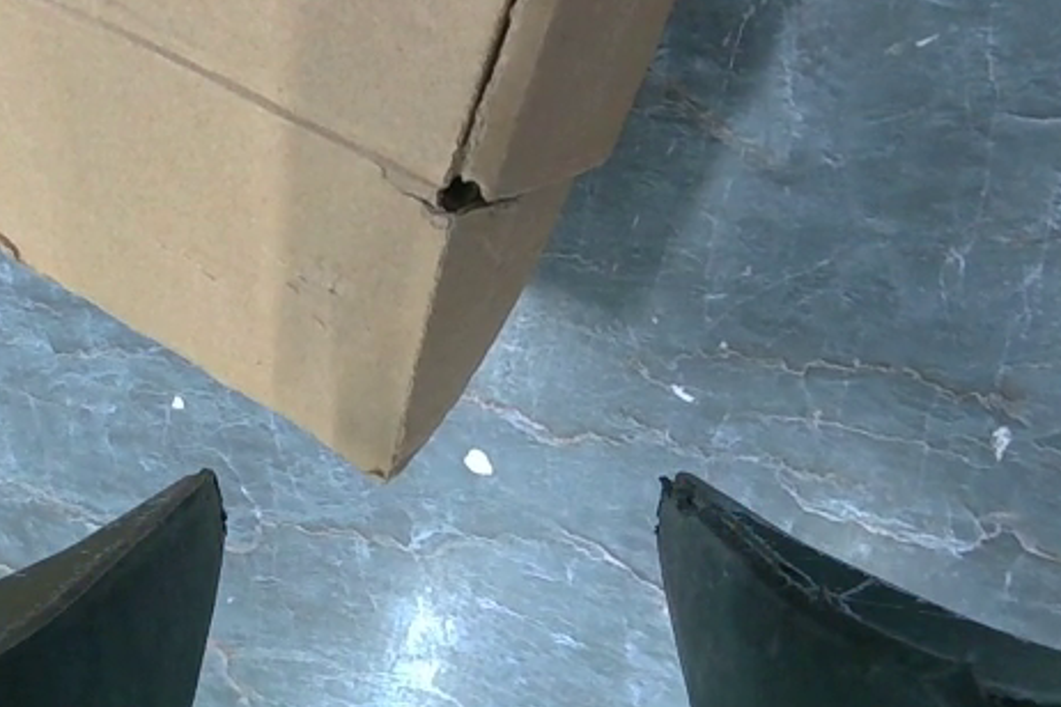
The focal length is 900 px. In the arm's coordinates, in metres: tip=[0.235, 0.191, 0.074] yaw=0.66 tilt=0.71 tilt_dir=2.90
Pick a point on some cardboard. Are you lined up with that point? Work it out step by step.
Cardboard: pixel (281, 95)
Where the gripper would land, going straight down: (572, 384)
Gap right in the picture ≈ -0.024 m
Gap up in the picture ≈ 0.063 m
Picture right, in the arm's axes = (cos(yaw), sin(yaw)) = (cos(0.66), sin(0.66)) = (0.790, 0.613)
Picture up, in the arm's axes = (-sin(yaw), cos(yaw)) = (-0.613, 0.790)
Move = gap right · picture right + gap up · picture up = -0.024 · (0.790, 0.613) + 0.063 · (-0.613, 0.790) = (-0.058, 0.035) m
New position = tip + move = (0.235, 0.191) + (-0.058, 0.035) = (0.177, 0.226) m
Length of the move = √((-0.058)² + 0.035²) = 0.068 m
Lined up (within 0.02 m)? 0.068 ≥ 0.02, so no
